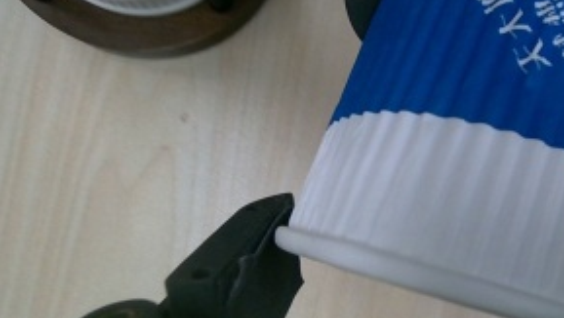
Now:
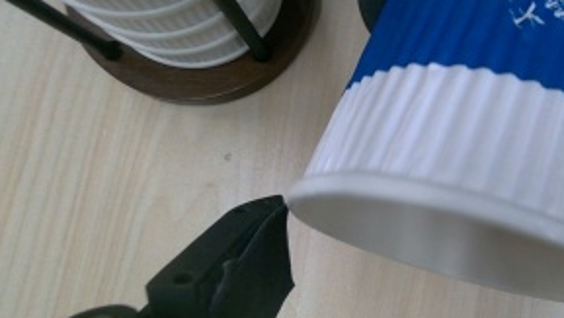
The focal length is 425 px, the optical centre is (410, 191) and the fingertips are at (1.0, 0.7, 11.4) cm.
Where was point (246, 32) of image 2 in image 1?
out of view
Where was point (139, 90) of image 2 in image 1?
[78, 38]
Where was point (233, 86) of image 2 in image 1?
[188, 39]
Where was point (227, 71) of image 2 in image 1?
[180, 21]
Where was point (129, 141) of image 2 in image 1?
[70, 96]
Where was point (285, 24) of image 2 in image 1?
out of view
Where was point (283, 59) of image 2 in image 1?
[245, 10]
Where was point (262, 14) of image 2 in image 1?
out of view
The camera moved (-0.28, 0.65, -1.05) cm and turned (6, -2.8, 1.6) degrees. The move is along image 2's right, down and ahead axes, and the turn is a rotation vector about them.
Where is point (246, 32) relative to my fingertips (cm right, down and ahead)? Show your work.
Same point in image 1: out of view, so can't triangulate
Depth: about 16.2 cm
Right of the camera = (x - centre x) * depth / focal length = (246 - 410) * 16.2 / 425 = -6.3 cm
Down from the camera = (y - centre y) * depth / focal length = (32 - 191) * 16.2 / 425 = -6.1 cm
From the fingertips = (right, down, depth) - fingertips = (-6.3, -6.1, 16.2) - (1.0, 0.7, 11.4) = (-7.3, -6.8, 4.8) cm
Between the fingers? no
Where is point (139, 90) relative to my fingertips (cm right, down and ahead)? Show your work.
Same point in image 1: (78, 38)
Lens distortion: small
With the camera's turn undone = (78, 38) rotated by (-6, 2.8, -1.6) degrees = (116, 99)
Shift in x = 116 - 139 = -23 px
Pixels from centre = 116 - 410 = -294 px
Depth = (focal length * move right - pixels from centre * move ahead) / shift = (425 * (-0.28) - (-294) * (-1.05)) / (-23) = (-119 - 308.7) / (-23) = -427.7 / (-23) = 18.6 cm
Right of the camera: about -12.0 cm
Down from the camera: about -4.5 cm
From the fingertips = (right, down, depth) - fingertips = (-12.0, -4.5, 18.6) - (1.0, 0.7, 11.4) = (-13.0, -5.2, 7.2) cm
Between the fingers? no
